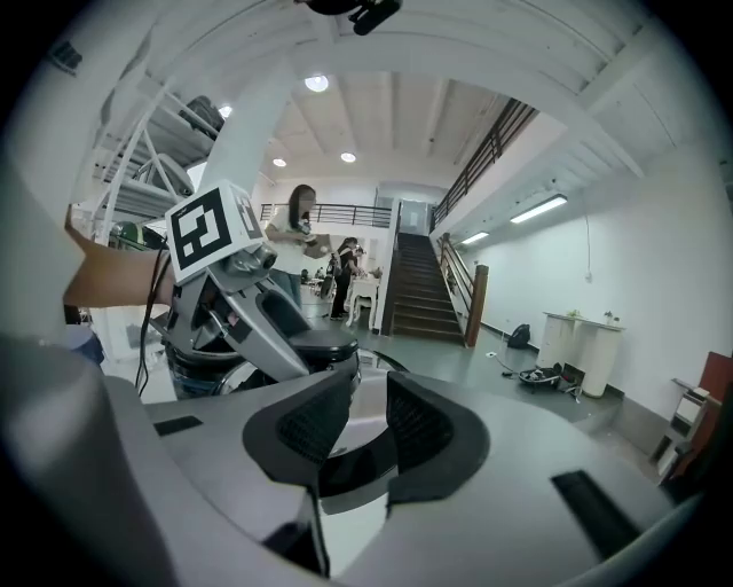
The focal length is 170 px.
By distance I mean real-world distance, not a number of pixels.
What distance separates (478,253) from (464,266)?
230.6cm

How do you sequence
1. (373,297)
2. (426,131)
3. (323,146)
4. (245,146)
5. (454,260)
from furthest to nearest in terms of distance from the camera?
(323,146), (426,131), (454,260), (373,297), (245,146)

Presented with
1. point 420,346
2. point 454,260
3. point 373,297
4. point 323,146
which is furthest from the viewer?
point 323,146

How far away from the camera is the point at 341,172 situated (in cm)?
649.8

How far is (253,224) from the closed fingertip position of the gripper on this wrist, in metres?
0.161

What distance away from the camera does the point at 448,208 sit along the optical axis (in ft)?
15.169

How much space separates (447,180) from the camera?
6.048 meters

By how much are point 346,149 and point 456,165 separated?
15.383 ft

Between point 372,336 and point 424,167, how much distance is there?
704.8 centimetres

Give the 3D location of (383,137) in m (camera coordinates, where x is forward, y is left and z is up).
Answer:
(5.402, -0.563, 5.779)

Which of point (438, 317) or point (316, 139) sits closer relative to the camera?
point (438, 317)

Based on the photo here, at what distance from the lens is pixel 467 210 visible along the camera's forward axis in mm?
3001

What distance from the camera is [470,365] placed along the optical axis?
5.899ft

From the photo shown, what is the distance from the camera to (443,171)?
601.7 centimetres

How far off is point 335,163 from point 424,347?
25.468ft

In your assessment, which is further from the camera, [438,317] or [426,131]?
[426,131]

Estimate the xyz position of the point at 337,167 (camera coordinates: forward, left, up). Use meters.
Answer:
(6.471, 1.327, 5.098)

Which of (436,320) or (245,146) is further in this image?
(436,320)

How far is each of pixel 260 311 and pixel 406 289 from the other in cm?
359.8

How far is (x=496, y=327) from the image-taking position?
3417 mm

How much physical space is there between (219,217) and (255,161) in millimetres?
1187

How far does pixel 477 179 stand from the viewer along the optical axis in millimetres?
2788

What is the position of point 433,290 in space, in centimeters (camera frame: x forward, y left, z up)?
(360.5, -140.6, -6.6)

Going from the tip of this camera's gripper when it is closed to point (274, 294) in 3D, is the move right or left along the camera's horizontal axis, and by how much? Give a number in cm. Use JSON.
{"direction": "left", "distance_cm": 9.8}

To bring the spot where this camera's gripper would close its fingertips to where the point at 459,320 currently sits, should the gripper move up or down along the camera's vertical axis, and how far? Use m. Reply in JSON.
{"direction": "down", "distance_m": 0.536}

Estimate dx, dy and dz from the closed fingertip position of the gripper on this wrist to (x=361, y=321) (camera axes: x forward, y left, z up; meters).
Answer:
(3.119, 0.127, -0.589)

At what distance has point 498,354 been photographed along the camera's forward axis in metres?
2.113
